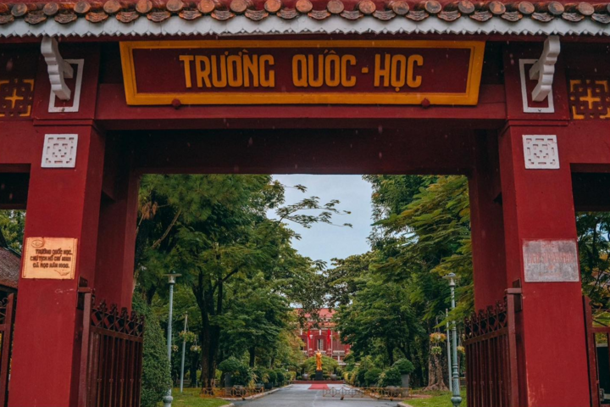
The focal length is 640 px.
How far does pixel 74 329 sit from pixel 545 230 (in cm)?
516

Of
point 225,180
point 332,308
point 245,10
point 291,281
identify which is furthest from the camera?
point 332,308

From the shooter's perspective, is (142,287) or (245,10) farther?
(142,287)

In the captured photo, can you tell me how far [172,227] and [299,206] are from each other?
6.64 metres

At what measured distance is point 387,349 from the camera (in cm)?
4266

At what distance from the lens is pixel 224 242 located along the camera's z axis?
80.3 feet

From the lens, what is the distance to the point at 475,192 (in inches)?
377

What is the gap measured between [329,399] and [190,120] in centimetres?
2953

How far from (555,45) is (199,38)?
3757 mm

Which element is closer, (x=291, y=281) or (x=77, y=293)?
(x=77, y=293)

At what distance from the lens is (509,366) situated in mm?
6840

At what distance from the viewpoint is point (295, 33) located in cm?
654

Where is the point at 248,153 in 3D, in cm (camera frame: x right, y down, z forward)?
(-83, -74, 937)

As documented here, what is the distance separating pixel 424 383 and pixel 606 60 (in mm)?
38490

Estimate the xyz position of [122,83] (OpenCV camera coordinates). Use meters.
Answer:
(-2.16, -1.42, 7.53)

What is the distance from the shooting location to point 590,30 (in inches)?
258

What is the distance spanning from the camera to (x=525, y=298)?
22.2ft

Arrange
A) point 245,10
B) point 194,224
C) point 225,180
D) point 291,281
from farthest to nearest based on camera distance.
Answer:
point 291,281 > point 194,224 > point 225,180 > point 245,10

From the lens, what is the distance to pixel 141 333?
941 centimetres

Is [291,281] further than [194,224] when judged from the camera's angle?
Yes

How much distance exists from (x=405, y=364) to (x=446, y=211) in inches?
854

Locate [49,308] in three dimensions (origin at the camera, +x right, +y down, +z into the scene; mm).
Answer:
(-2715, 1112, 6770)

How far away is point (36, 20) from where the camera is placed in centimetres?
659
